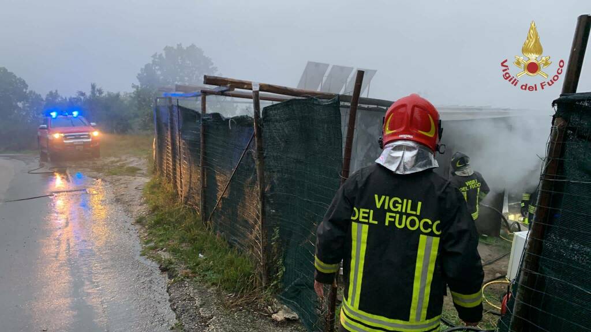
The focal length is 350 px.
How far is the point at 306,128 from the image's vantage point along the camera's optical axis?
11.0ft

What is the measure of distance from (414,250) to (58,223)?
7.46 meters

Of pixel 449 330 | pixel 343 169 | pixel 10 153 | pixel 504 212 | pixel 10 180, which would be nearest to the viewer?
pixel 449 330

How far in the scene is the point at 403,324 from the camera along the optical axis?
1755mm

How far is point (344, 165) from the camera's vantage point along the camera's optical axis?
2.81 metres

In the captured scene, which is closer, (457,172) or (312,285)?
(312,285)

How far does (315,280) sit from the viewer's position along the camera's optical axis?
7.07ft

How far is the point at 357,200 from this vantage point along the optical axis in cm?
182

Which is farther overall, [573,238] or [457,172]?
[457,172]

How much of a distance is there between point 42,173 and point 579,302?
15271 millimetres

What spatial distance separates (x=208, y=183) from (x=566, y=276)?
5.01m

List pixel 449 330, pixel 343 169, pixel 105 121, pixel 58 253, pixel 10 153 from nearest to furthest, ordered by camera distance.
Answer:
pixel 449 330 < pixel 343 169 < pixel 58 253 < pixel 10 153 < pixel 105 121

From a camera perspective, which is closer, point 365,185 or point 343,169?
point 365,185

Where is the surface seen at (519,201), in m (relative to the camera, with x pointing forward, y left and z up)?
(7.82, -4.95, -0.79)

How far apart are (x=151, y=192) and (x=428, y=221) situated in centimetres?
827

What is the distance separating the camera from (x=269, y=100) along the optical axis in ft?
20.0

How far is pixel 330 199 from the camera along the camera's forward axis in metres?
3.00

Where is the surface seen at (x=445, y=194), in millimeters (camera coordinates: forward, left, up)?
(1687, -715, -136)

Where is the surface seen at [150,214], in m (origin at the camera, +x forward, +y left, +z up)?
(7.31, 3.00, -1.01)

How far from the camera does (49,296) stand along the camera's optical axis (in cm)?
414

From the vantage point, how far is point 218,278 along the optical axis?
4289mm

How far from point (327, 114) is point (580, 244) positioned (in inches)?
74.8

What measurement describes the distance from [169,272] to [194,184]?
206 centimetres
